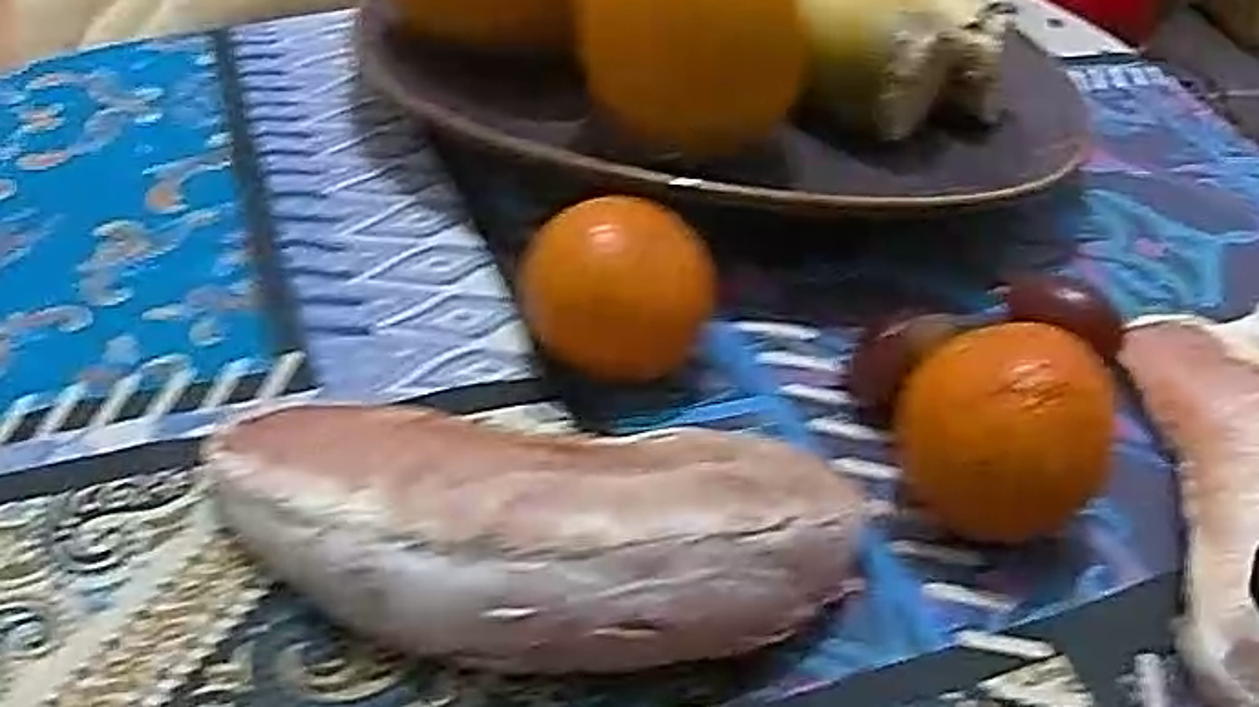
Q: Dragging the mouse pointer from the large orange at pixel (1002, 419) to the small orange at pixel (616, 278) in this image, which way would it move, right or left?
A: Left.
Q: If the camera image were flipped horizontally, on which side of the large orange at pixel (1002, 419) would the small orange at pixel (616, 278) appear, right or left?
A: Right.
